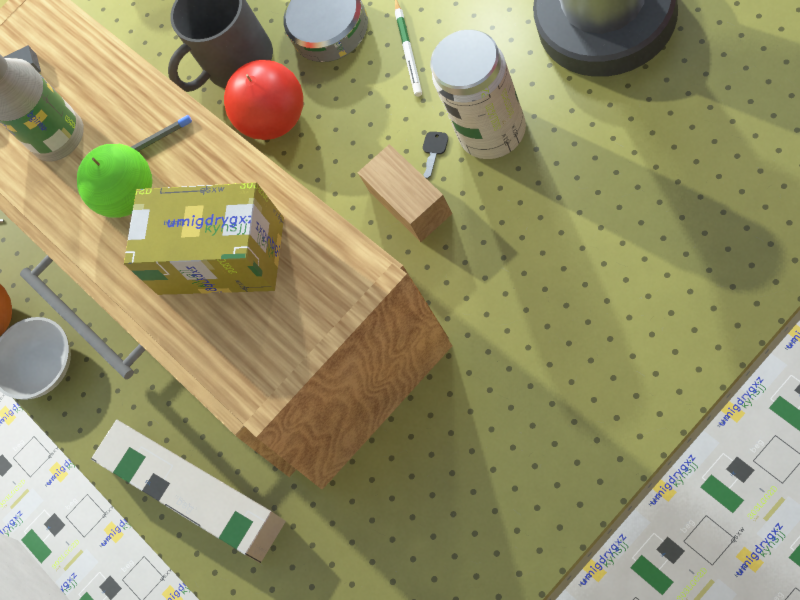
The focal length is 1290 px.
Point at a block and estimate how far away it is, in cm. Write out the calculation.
Location: (405, 192)
Endpoints: (372, 159), (438, 225)
Apparent span = √((438 - 372)² + (225 - 159)²) = 93 px
True span ≈ 9.1 cm
Depth = focal length × true span / apparent span = 1290 × 9.1 / 93 = 126.2 cm
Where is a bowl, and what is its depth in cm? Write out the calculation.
Location: (33, 358)
Endpoints: (35, 317), (35, 397)
Apparent span = 397 - 317 = 80 px
True span ≈ 8.1 cm
Depth = focal length × true span / apparent span = 1290 × 8.1 / 80 = 130.6 cm
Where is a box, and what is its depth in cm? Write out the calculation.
Location: (205, 239)
Endpoints: (128, 241), (281, 236)
Apparent span = √((281 - 128)² + (241 - 236)²) = 153 px
True span ≈ 12.5 cm
Depth = focal length × true span / apparent span = 1290 × 12.5 / 153 = 105.4 cm
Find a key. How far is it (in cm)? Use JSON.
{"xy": [434, 149], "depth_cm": 127.4}
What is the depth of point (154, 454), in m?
1.185
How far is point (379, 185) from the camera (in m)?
1.230
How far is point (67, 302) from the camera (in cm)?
132.2
